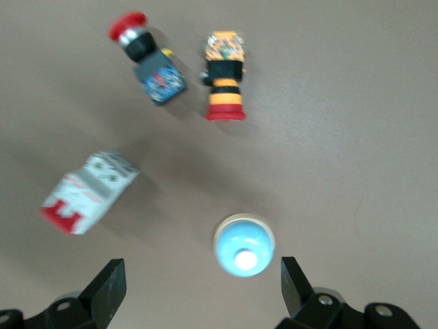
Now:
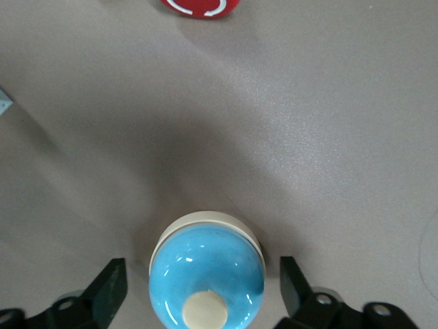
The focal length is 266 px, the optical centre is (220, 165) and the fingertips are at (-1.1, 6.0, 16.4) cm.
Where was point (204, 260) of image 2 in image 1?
[243, 237]
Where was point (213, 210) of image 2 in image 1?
[245, 212]
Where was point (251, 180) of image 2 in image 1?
[261, 196]
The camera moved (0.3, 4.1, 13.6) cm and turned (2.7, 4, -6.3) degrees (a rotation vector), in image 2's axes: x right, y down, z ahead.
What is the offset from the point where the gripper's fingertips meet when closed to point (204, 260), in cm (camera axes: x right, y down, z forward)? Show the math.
Same point in image 1: (243, 237)
Lens distortion: small
Corrected for the turn = (243, 237) rotated by (-2.7, -4, 6.3) degrees = (216, 252)
Disparity in x = 216 − 204 = 12 px
Pixels from centre = 216 − 220 = -4 px
Depth = (focal length × move right − pixels from centre × move ahead) ÷ disparity = (266 × 0.3 − (-4) × 13.6) ÷ 12 = (79.8 − (-54.4)) ÷ 12 = 134.2 ÷ 12 = 11.2 cm
Right of the camera = (x − centre x) × depth ÷ focal length = (204 − 220) × 11.2 ÷ 266 = -0.7 cm
Down from the camera = (y − centre y) × depth ÷ focal length = (260 − 165) × 11.2 ÷ 266 = 4.0 cm
Offset = (right, down, depth) − fingertips = (-0.7, 4.0, 11.2) − (-1.1, 6.0, 16.4) = (0.4, -2.0, -5.2) cm
Between the fingers? no
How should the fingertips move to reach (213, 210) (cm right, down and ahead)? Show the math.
Same point in image 1: (245, 212)
Lens distortion: small, but the point shifts too little to triangulate reliably
Depth by eye ≈ 14.7 cm
Right of the camera = (x − centre x) × depth ÷ focal length = (213 − 220) × 14.7 ÷ 266 = -0.4 cm
Down from the camera = (y − centre y) × depth ÷ focal length = (210 − 165) × 14.7 ÷ 266 = 2.5 cm
Offset = (right, down, depth) − fingertips = (-0.4, 2.5, 14.7) − (-1.1, 6.0, 16.4) = (0.7, -3.5, -1.7) cm
Between the fingers? no
